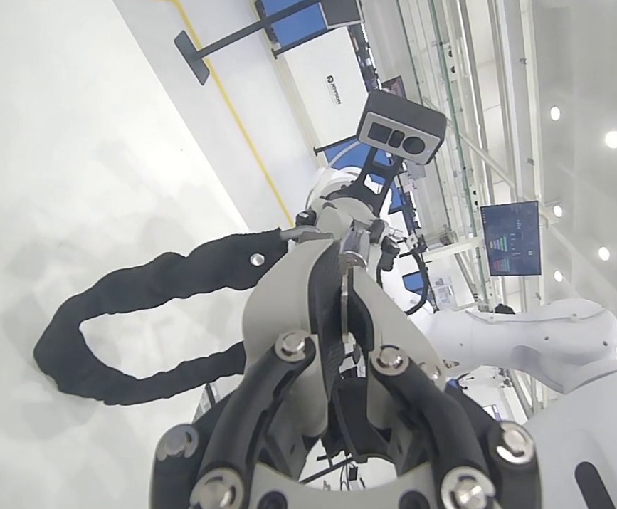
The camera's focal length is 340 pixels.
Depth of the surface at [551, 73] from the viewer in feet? Approx. 12.6 feet.
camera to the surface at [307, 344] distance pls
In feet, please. Approx. 0.3 feet.
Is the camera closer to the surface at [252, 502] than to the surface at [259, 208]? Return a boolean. True
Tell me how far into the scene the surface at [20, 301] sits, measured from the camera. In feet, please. Approx. 0.9 feet.
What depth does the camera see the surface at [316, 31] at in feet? Approx. 12.5 feet.
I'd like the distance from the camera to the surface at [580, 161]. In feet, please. Approx. 12.7 feet.
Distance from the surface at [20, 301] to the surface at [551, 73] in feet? Approx. 17.4 feet.
